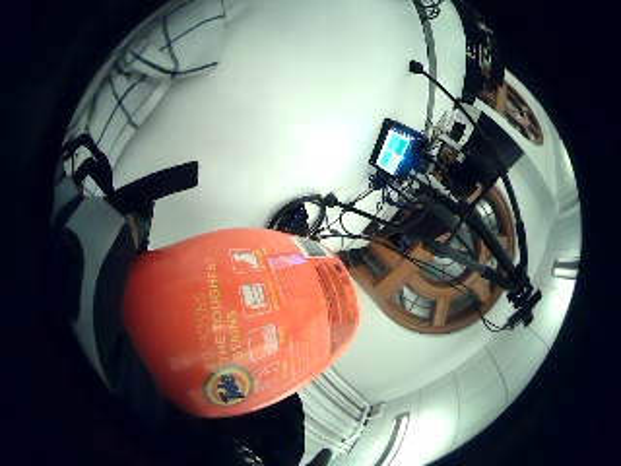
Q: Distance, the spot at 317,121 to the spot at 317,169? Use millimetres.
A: 88 millimetres
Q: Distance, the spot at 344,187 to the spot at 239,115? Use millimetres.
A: 277 millimetres
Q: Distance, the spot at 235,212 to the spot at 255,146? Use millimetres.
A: 104 millimetres
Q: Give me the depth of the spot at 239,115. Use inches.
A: 5.0 inches
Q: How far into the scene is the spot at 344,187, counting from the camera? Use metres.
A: 0.353 metres
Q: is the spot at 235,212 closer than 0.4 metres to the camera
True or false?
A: True
